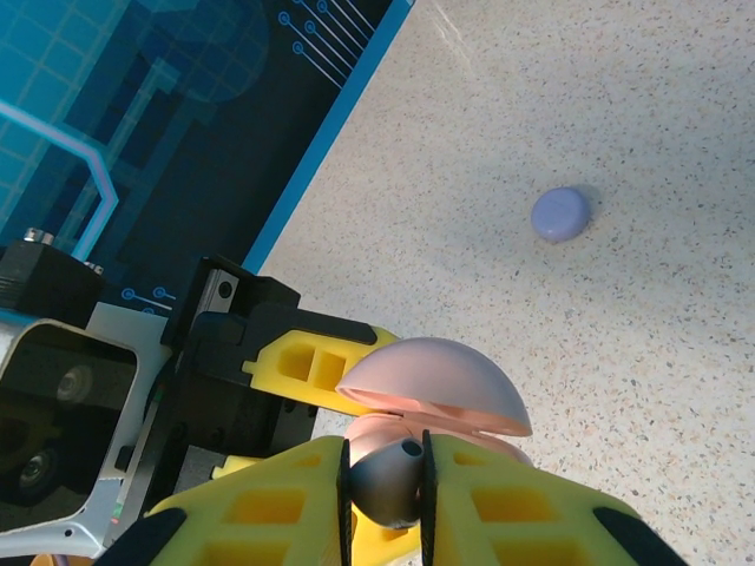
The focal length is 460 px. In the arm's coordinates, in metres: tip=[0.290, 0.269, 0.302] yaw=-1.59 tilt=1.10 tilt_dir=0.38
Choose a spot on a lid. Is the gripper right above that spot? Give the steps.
Lid: at (433, 380)
Going straight down, the gripper lands at: (386, 459)
Gap right in the picture ≈ 0.009 m
Gap up in the picture ≈ 0.016 m
Picture right, in the arm's axes = (cos(yaw), sin(yaw)) = (cos(-1.59), sin(-1.59)) = (-0.019, -1.000)
Picture up, in the arm's axes = (-sin(yaw), cos(yaw)) = (1.000, -0.019)
Move = gap right × picture right + gap up × picture up = 0.009 × (-0.019, -1.000) + 0.016 × (1.000, -0.019) = (0.016, -0.009) m
Target = tip + move = (0.290, 0.269) + (0.016, -0.009) = (0.306, 0.260) m
Distance to move = √(0.016² + (-0.009)²) = 0.018 m
Lined up (within 0.02 m)? 0.018 < 0.02, so yes
